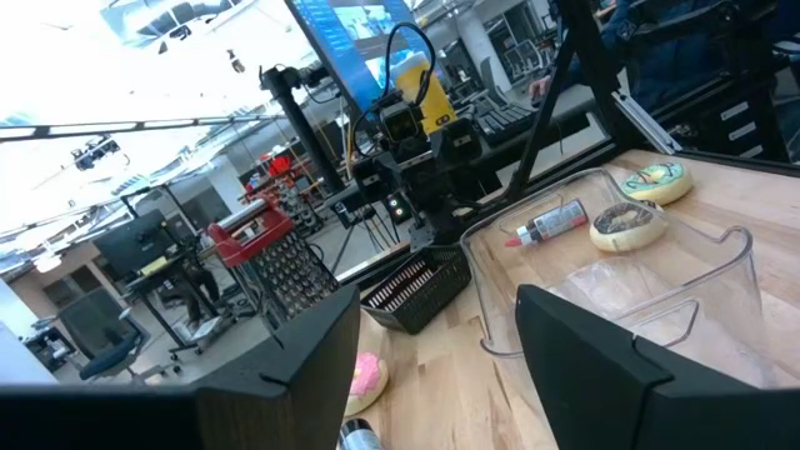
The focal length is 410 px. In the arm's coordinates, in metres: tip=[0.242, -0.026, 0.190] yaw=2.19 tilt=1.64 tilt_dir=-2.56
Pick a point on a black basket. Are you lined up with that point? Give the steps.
Black basket: at (431, 288)
Spot straight below the gripper: below the picture
Gap right in the picture: about -0.066 m
Gap up in the picture: about 0.408 m
Picture right, in the arm's axes = (cos(yaw), sin(yaw)) = (cos(2.19), sin(2.19)) = (-0.580, 0.814)
Picture up, in the arm's axes = (-sin(yaw), cos(yaw)) = (-0.814, -0.580)
Move = gap right * picture right + gap up * picture up = -0.066 * (-0.580, 0.814) + 0.408 * (-0.814, -0.580) = (-0.294, -0.290) m
Goal = tip + move = (0.242, -0.026) + (-0.294, -0.290) = (-0.052, -0.316) m
Distance to move = sqrt((-0.294)^2 + (-0.290)^2) = 0.413 m
Lined up (within 0.02 m)? 0.413 >= 0.02, so no
